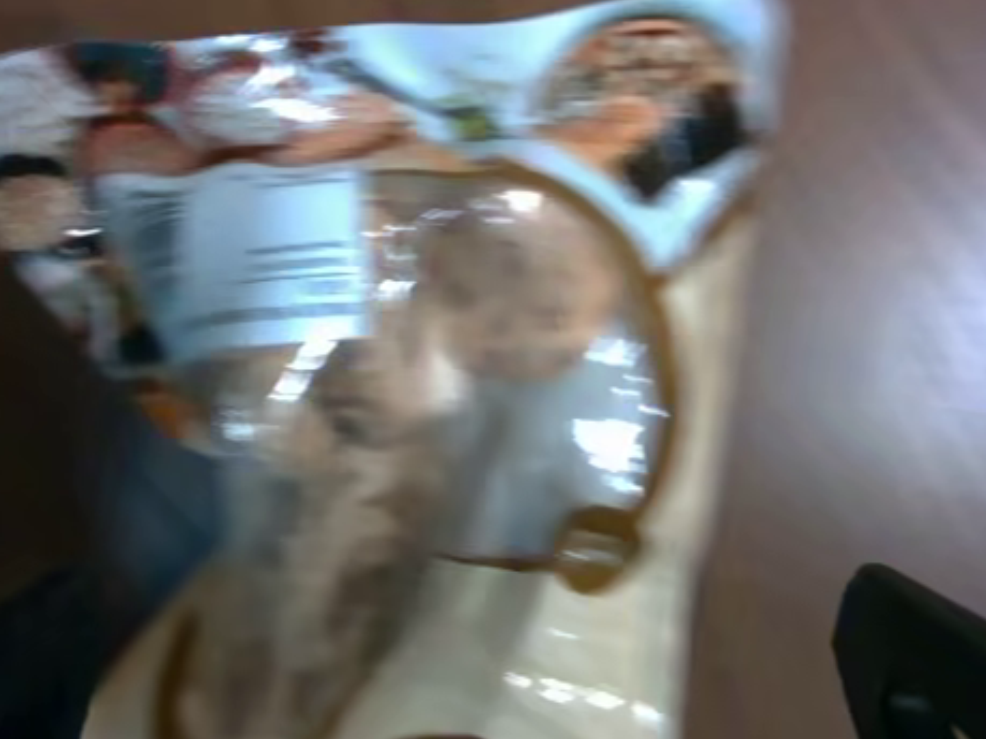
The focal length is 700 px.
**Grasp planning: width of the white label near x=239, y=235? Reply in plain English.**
Width-wise, the white label near x=239, y=235 comes in at 4.5 cm.

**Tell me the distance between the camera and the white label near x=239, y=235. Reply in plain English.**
Seen from the camera, the white label near x=239, y=235 lies at a depth of 12.3 cm.

